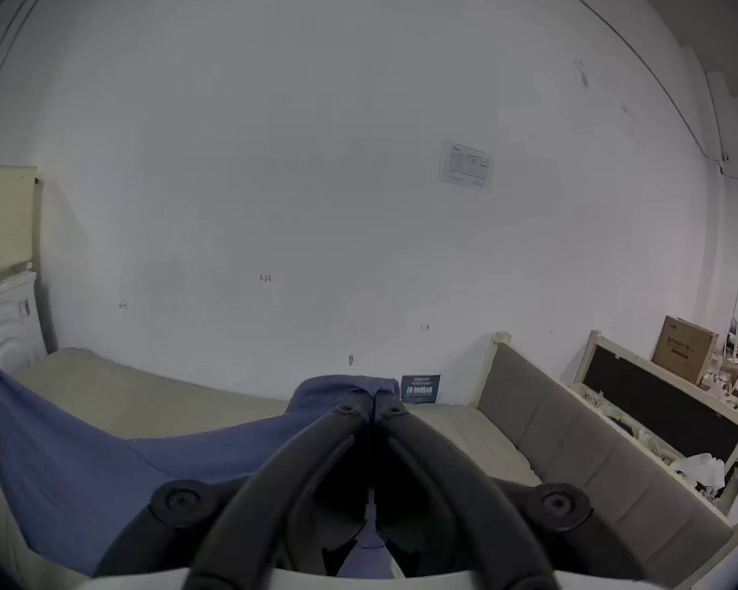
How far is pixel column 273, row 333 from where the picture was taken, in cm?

approximately 94.0 cm

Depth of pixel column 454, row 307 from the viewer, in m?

approximately 1.028 m

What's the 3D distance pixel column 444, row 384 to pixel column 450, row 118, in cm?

approximately 109.7 cm

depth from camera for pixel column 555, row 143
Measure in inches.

approximately 35.7 in

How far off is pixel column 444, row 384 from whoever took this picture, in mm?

approximately 1123 mm

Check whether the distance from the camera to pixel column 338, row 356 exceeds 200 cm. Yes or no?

no

